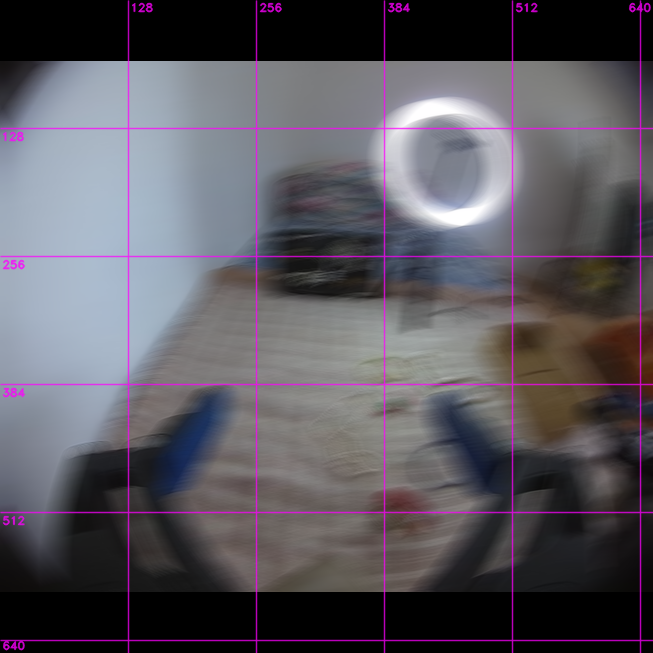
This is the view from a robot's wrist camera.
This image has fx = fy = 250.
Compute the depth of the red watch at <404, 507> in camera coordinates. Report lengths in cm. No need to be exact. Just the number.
18
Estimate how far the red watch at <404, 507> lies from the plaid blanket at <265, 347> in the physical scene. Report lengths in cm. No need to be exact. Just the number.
32
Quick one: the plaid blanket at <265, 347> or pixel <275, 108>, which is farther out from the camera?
pixel <275, 108>
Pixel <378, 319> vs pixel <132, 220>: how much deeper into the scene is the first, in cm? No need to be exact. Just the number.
24
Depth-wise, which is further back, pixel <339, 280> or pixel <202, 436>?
pixel <339, 280>
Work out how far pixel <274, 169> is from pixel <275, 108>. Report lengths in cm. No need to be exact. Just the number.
30
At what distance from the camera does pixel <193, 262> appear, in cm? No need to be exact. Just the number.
49
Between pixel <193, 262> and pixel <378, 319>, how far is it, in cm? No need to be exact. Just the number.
42
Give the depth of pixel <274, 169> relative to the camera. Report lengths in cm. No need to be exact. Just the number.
98
